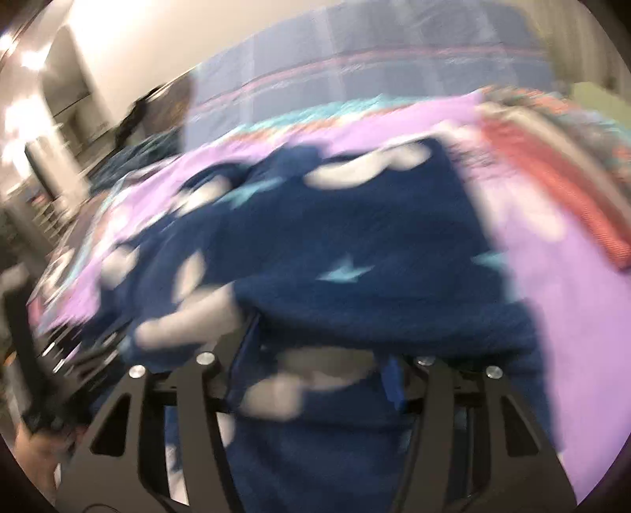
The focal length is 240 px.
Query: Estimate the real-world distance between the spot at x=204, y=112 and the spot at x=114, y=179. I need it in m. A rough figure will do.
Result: 0.49 meters
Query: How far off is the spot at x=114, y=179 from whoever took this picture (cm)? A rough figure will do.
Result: 73 centimeters
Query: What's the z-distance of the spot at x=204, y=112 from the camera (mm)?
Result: 730 millimeters
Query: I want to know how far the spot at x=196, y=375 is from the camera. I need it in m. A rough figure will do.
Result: 0.07 meters
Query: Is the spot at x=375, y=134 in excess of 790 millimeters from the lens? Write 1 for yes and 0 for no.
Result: 0
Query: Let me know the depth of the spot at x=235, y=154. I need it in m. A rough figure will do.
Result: 0.59 meters
